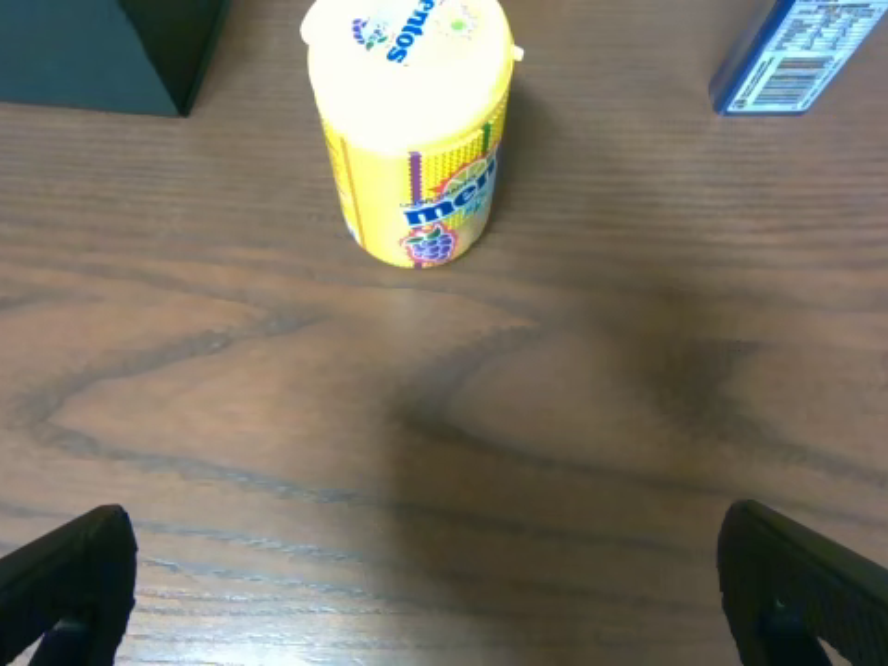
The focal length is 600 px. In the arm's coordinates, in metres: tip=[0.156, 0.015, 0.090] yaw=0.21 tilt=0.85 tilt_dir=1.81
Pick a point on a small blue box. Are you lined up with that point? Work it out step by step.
Small blue box: at (789, 56)
Spot straight below the gripper: (426, 575)
Error right in the picture ≈ 0.136 m
Error up in the picture ≈ 0.179 m
Picture right, in the arm's axes = (cos(yaw), sin(yaw)) = (cos(0.21), sin(0.21)) = (0.978, 0.208)
Picture up, in the arm's axes = (-sin(yaw), cos(yaw)) = (-0.208, 0.978)
Move = error right * picture right + error up * picture up = 0.136 * (0.978, 0.208) + 0.179 * (-0.208, 0.978) = (0.096, 0.203) m
Goal = tip + move = (0.156, 0.015) + (0.096, 0.203) = (0.252, 0.218) m
Distance to move = sqrt(0.096^2 + 0.203^2) = 0.225 m
Lined up (within 0.02 m)? 0.225 >= 0.02, so no
